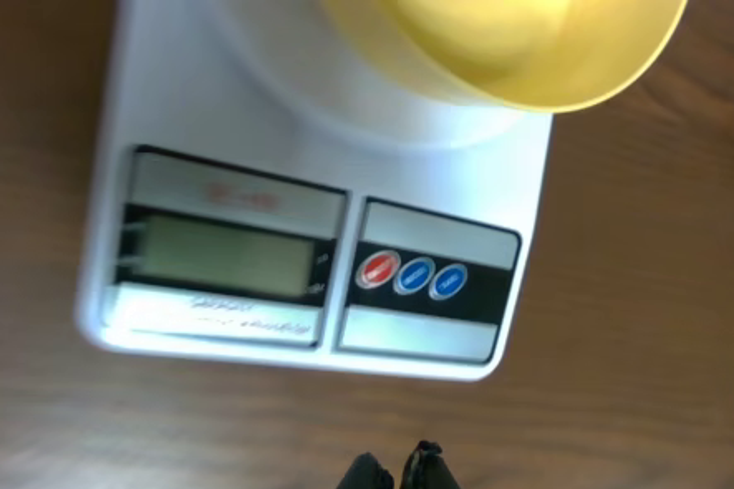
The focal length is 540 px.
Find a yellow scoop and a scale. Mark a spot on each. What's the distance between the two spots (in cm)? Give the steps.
Yellow scoop: at (527, 55), depth: about 17.7 cm
Scale: at (315, 199), depth: about 17.6 cm
Offset in the image plane: about 8.5 cm
Depth offset = 17.7 - 17.6 = 0.1 cm
Total distance = sqrt(offset in the image plane^2 + depth offset^2) = sqrt(8.5^2 + 0.1^2) = 8.5 cm
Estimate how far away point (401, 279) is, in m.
0.194
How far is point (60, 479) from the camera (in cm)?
17.1
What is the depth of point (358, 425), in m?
0.213
